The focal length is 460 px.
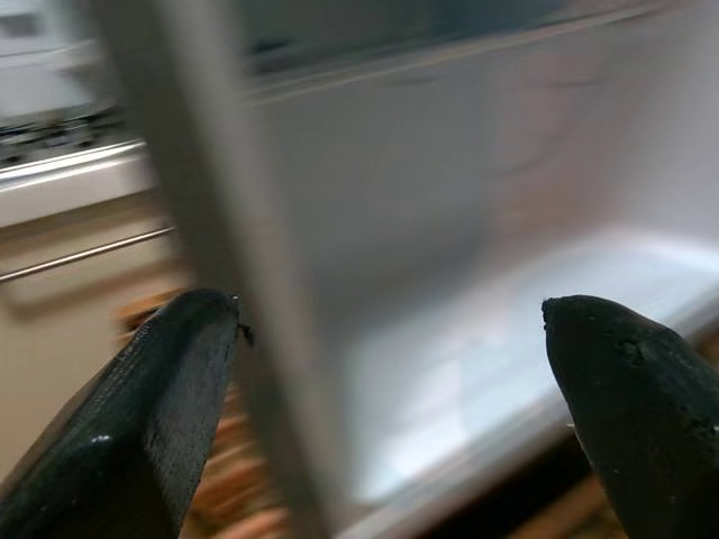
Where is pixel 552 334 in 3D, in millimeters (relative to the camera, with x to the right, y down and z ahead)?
(40, 15, 96)

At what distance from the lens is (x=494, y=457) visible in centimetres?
25.2

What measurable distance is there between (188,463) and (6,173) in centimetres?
56.9

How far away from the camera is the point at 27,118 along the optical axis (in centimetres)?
80.0

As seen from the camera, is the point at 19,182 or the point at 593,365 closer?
the point at 593,365

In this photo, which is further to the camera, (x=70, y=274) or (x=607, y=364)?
(x=70, y=274)

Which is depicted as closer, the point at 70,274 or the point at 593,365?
the point at 593,365

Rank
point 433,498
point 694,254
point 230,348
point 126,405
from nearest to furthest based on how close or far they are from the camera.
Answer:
point 126,405 → point 230,348 → point 433,498 → point 694,254

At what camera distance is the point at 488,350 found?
322 mm

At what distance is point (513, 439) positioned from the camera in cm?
25.8

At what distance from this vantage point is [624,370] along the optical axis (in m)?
0.07

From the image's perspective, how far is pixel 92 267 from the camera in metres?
0.52

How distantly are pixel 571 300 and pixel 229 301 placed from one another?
0.07m

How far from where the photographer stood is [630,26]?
0.36 meters

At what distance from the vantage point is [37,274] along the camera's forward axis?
1.631ft

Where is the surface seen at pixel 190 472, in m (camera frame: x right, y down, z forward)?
(-0.028, 0.034, 0.074)

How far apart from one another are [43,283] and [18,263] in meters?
0.03

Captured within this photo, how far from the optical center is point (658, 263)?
0.40 m

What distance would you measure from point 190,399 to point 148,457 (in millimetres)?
12

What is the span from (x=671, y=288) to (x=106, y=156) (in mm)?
555

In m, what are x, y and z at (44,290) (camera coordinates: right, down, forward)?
(-0.352, 0.030, 0.505)

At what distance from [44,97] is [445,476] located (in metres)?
0.93

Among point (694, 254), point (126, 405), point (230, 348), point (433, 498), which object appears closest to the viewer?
point (126, 405)
